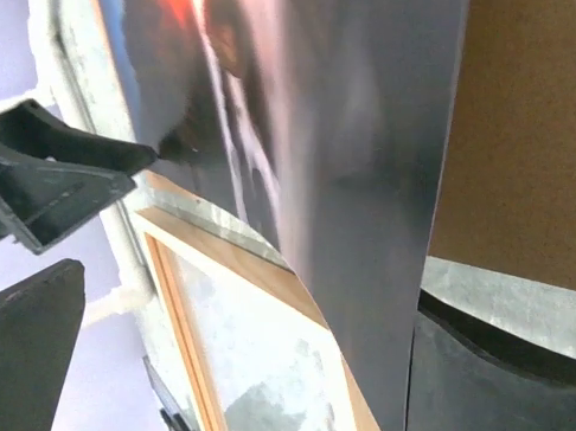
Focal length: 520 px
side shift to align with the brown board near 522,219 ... right: 78mm
